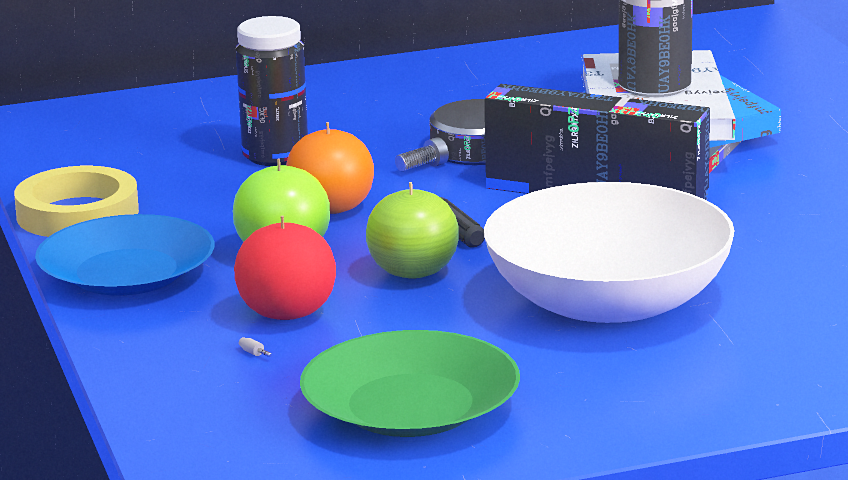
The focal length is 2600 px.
Q1. For this image, is the camera closer to the box @ (592,141) or not, when compared with point (703,478)? Answer yes or no.
A1. no

Q2. depth of the bowl @ (609,248)
A rough figure will do.
A2. 213 centimeters

Q3. Has point (541,476) got more than 100 centimeters of space between it and the camera? Answer yes or no.
A3. yes

Q4. What is the Euclidean distance between the jar @ (271,88) and point (424,270)? A rough figure will do.
A4. 31 centimeters

Q5. Please verify whether the lens is less than 400 centimeters from point (751,307). Answer yes or no.
A5. yes

